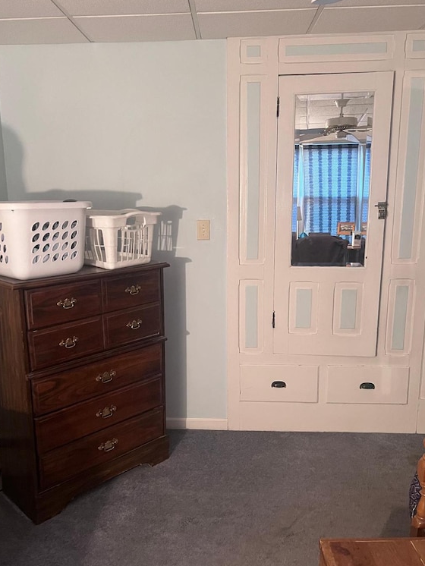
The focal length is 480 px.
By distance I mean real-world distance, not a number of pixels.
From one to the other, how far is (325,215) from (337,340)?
72 centimetres

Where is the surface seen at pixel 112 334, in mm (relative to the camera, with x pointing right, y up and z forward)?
(-468, -244, 2238)

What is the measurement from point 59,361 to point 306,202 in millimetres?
1532

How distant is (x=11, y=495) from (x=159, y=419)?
0.78 metres

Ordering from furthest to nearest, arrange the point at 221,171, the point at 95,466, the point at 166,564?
the point at 221,171 → the point at 95,466 → the point at 166,564

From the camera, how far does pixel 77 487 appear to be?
7.17 feet

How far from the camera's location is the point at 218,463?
256cm

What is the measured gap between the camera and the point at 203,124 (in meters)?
2.63

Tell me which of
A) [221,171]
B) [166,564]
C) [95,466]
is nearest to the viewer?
[166,564]

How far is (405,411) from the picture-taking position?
2.85 metres

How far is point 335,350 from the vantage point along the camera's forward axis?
2785 mm

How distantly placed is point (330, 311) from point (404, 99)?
1192 mm

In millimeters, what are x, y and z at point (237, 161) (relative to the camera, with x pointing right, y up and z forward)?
(139, 662, 2627)

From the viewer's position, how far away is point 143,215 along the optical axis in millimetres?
2325

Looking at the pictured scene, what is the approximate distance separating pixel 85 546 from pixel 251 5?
239 centimetres

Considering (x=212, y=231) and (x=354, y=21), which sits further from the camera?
(x=212, y=231)

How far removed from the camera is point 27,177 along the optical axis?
2.67m

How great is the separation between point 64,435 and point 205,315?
1.06 meters

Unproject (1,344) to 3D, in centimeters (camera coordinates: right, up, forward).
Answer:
(-92, -27, 207)

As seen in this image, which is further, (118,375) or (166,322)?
(166,322)

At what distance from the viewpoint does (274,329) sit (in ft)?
9.15

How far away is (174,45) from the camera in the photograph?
2553 millimetres

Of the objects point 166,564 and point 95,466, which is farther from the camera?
point 95,466
